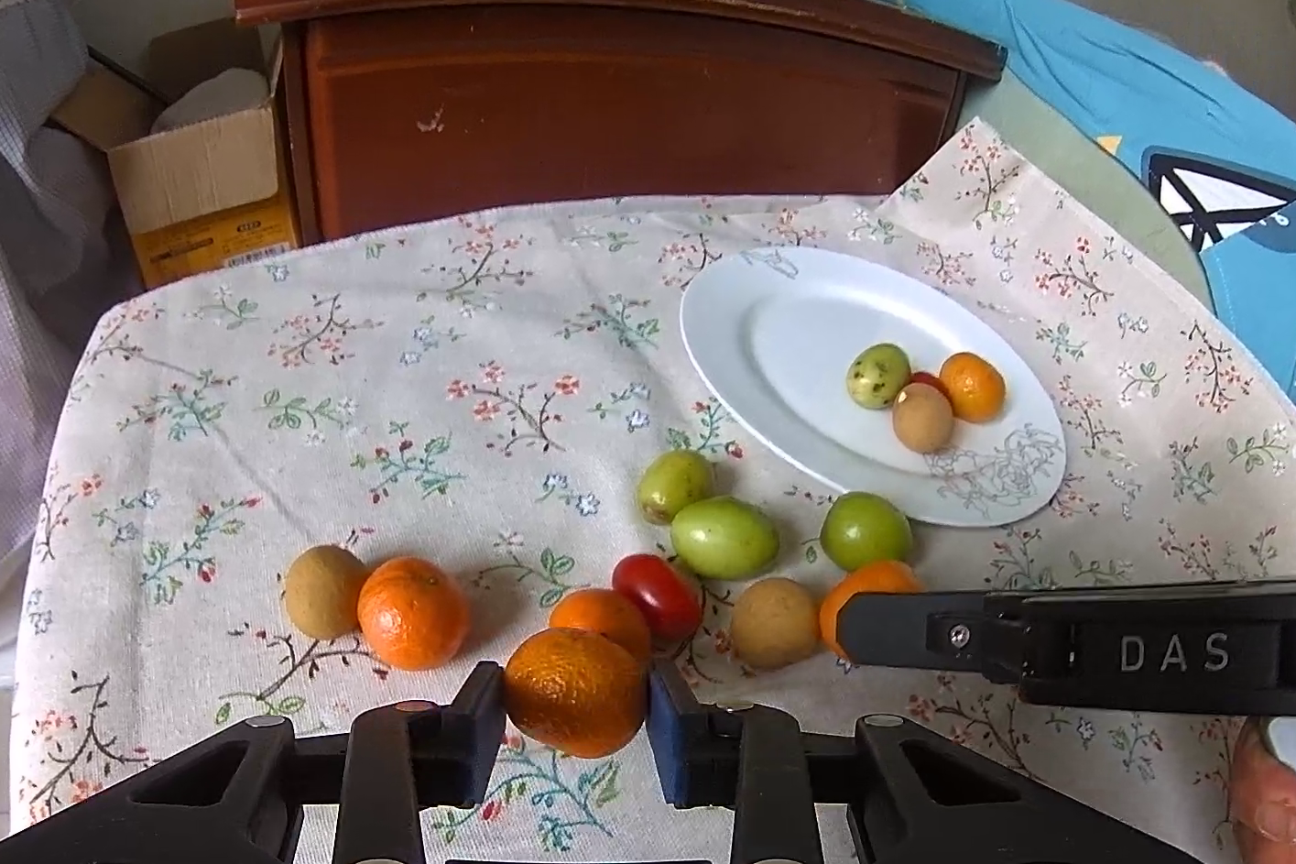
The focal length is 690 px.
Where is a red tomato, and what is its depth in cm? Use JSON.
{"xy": [648, 580], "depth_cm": 20.5}
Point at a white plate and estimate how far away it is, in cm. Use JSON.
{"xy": [774, 327], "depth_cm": 32.1}
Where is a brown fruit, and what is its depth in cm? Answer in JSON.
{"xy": [321, 584], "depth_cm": 18.6}
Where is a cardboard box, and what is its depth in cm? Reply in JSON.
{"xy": [204, 195], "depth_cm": 39.1}
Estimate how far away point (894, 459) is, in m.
0.267
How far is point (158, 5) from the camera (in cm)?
44.8
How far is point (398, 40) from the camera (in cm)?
27.0
